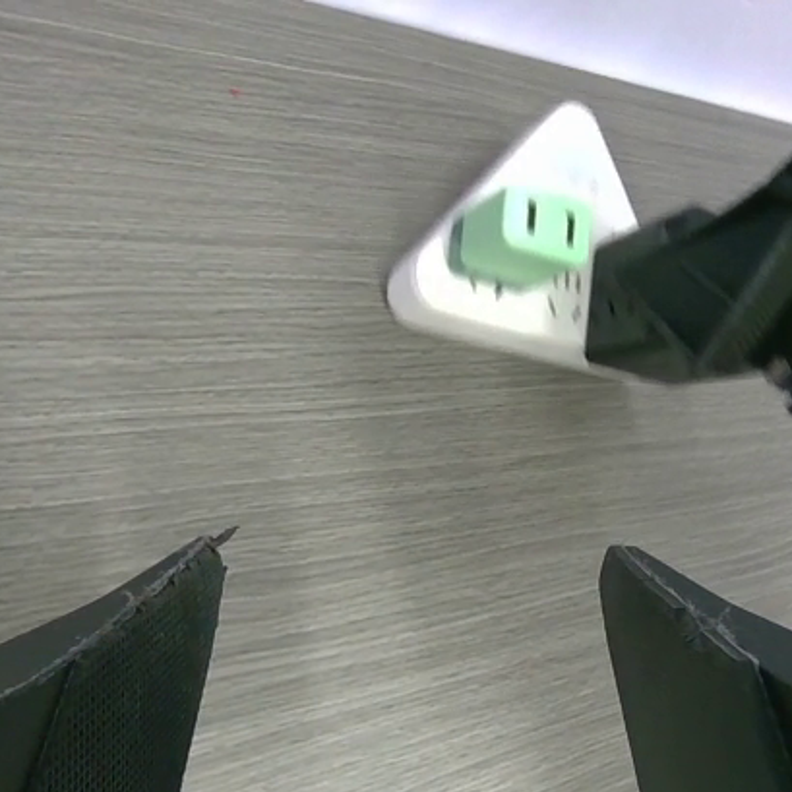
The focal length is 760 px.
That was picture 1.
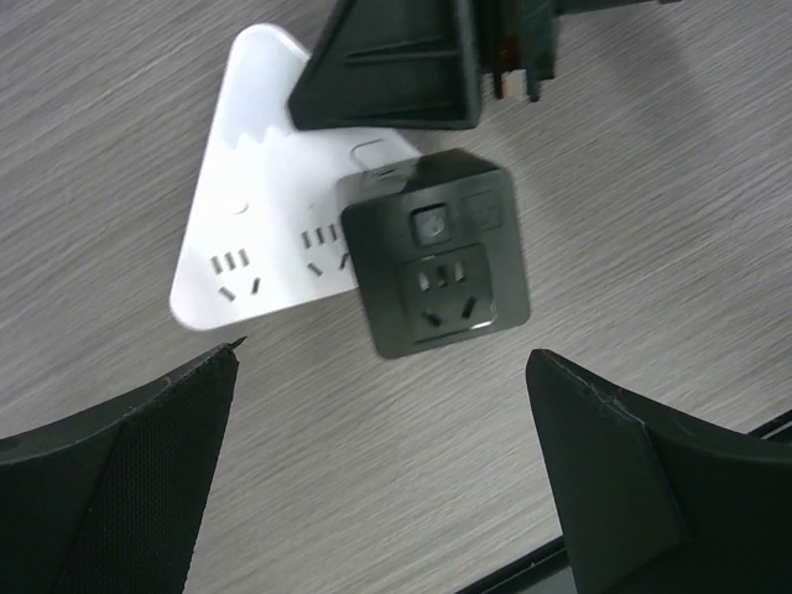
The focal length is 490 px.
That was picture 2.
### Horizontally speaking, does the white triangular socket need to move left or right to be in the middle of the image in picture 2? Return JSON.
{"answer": "right"}

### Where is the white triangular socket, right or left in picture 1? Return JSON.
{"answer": "right"}

